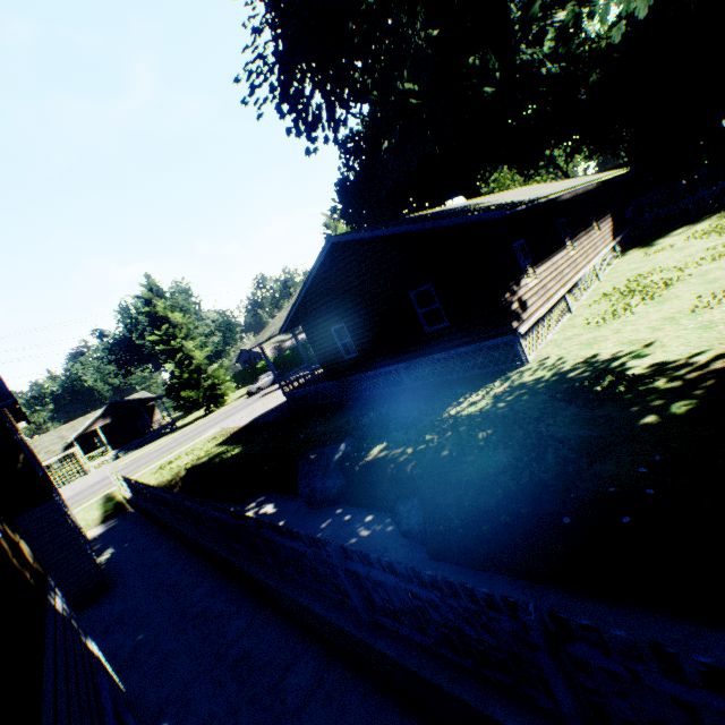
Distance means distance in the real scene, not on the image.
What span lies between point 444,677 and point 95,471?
49939mm

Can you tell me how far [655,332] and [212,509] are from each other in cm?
1179

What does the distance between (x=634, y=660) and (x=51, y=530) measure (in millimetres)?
15285

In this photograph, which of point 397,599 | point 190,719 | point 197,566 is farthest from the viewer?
point 197,566

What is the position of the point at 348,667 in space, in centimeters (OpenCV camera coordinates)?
(-21, 461, 547)

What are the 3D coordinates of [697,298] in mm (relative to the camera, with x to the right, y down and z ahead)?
(9451, -1807, 10234)

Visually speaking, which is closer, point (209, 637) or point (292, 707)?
point (292, 707)

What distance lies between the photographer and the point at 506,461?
6.90 meters

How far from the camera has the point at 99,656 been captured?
4.29m

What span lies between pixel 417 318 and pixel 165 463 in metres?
19.9

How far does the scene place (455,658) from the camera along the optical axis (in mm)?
3602

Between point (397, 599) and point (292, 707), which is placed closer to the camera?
point (397, 599)

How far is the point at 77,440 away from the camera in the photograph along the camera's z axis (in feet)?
150

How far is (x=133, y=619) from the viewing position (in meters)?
9.57

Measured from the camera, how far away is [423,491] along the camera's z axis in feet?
23.8

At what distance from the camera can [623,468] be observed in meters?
5.39

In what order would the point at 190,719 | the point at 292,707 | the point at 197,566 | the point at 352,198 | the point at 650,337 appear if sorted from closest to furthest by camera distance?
the point at 292,707 < the point at 190,719 < the point at 650,337 < the point at 197,566 < the point at 352,198

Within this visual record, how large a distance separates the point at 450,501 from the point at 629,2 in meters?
15.2

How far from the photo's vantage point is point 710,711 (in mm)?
3393

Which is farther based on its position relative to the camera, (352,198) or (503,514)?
(352,198)

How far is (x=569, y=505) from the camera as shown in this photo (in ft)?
17.0

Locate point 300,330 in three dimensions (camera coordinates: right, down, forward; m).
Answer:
(-11.92, -6.23, 70.00)

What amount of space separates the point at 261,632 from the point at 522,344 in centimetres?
999
